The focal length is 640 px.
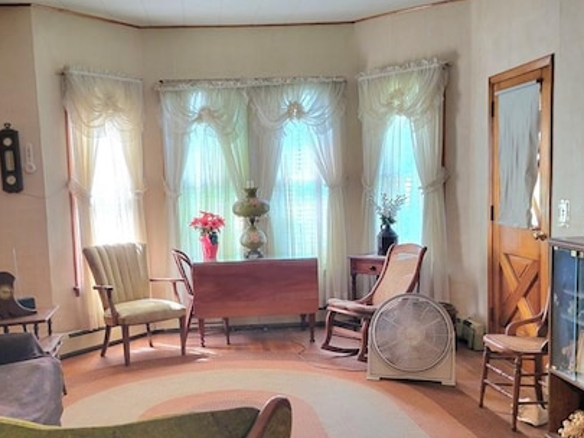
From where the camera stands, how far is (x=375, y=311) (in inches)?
167

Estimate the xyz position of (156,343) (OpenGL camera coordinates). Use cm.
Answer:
(-115, -106, -529)

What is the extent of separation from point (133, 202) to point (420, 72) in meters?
2.58

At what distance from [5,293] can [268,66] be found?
304 centimetres

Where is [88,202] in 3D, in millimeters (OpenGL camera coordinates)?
(-1639, 133, -5093)

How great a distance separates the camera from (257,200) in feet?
17.7

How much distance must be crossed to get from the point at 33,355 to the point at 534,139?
10.8 feet

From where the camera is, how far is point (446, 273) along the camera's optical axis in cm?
528

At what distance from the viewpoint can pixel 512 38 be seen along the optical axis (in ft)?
14.6

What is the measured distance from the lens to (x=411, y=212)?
18.1ft

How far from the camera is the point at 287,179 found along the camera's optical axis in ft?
18.7

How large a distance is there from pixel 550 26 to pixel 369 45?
6.26 feet

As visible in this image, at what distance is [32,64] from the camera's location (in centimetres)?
474

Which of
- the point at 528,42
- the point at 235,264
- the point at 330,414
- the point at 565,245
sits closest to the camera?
the point at 565,245

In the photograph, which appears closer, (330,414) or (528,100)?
(330,414)

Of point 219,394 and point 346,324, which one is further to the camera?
point 346,324

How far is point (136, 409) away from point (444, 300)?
2.75 m

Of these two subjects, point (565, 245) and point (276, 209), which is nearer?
point (565, 245)

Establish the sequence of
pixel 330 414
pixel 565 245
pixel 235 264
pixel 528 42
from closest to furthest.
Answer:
pixel 565 245
pixel 330 414
pixel 528 42
pixel 235 264

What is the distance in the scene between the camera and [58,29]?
16.1 ft

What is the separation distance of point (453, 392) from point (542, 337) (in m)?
0.72

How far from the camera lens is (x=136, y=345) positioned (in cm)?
527

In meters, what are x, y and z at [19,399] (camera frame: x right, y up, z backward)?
(-1.18, -0.79, -2.67)
